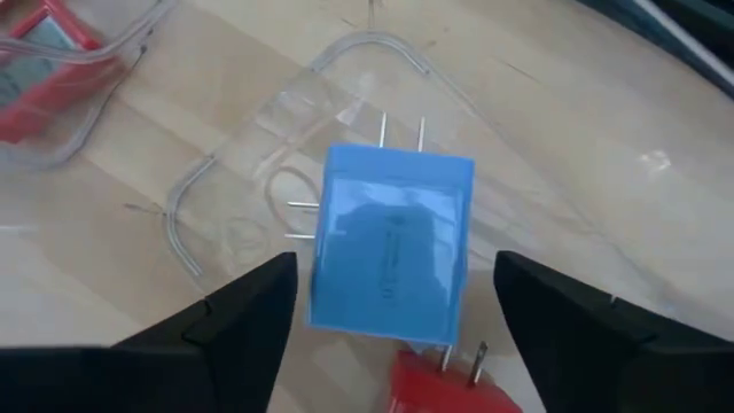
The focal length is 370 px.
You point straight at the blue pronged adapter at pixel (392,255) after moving 0.2cm to the left and 0.2cm up.
